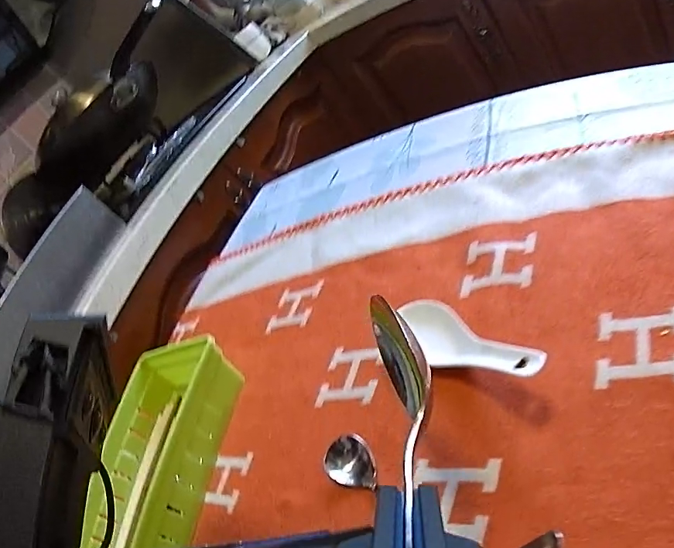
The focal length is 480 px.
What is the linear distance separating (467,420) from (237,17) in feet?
3.884

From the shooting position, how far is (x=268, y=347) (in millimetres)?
375

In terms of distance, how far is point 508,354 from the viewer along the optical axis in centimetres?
20.7

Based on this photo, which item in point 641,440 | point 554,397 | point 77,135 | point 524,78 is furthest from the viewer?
point 524,78

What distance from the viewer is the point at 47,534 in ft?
0.371

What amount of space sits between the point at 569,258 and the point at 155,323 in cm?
49.2

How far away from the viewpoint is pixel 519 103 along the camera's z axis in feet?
1.372

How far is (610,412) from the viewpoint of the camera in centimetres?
17.8

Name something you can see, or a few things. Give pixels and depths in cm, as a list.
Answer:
- large steel spoon (398, 345): 15.5 cm

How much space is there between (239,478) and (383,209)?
0.248 m

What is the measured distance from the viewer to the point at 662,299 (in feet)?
0.648

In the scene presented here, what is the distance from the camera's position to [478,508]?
0.187 metres

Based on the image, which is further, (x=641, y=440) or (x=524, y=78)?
(x=524, y=78)

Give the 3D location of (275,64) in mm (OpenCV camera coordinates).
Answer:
(-122, -392, 817)

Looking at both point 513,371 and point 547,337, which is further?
point 547,337

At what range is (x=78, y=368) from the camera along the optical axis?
0.146m

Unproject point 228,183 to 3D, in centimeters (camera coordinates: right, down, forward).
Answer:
(-16.7, -14.2, 71.1)

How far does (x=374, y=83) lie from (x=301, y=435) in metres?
0.860
